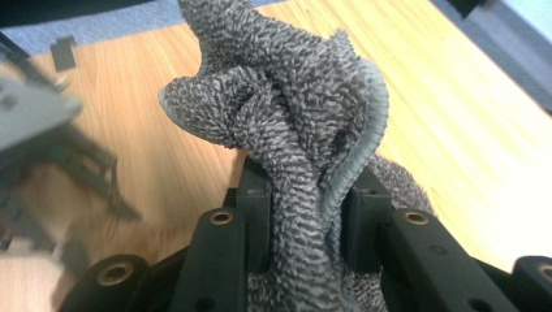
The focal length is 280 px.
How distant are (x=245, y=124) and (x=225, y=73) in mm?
20

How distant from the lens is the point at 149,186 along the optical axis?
0.268 m

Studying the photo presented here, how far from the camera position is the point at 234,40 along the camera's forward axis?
94mm

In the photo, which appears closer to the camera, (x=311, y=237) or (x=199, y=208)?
(x=311, y=237)

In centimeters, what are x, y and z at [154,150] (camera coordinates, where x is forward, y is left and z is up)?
(28.5, 12.2, 0.5)

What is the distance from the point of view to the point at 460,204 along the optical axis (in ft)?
0.950

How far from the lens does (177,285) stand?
0.165ft

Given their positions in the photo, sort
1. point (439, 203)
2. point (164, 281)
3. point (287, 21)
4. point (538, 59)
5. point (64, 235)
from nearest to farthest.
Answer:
point (164, 281)
point (64, 235)
point (439, 203)
point (287, 21)
point (538, 59)

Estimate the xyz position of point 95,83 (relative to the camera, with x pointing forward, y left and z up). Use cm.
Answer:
(31.6, 20.2, 8.1)

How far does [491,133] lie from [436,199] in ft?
0.414

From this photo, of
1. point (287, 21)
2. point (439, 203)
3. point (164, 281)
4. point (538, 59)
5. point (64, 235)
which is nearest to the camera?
point (164, 281)

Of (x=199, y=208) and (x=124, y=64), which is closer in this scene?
(x=199, y=208)

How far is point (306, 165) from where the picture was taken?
0.272 ft

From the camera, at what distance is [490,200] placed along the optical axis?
295 mm

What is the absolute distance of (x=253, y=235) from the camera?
77 mm

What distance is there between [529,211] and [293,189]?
0.340 metres

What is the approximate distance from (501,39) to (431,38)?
4.666ft

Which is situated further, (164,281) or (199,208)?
(199,208)

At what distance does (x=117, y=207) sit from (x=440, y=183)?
32.2cm

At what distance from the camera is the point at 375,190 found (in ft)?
0.255

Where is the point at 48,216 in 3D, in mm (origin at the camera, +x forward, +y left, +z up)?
(247, 200, -54)

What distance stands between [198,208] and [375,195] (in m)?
0.215

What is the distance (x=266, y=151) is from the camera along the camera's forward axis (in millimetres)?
86
